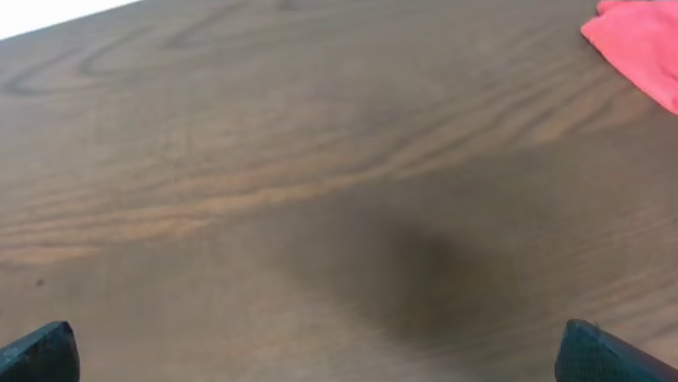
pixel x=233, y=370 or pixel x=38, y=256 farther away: pixel x=38, y=256
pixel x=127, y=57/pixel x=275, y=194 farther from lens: pixel x=127, y=57
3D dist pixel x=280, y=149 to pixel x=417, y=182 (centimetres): 12.2
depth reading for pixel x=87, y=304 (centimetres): 37.0
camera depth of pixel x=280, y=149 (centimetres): 42.5
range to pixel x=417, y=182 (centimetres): 38.9
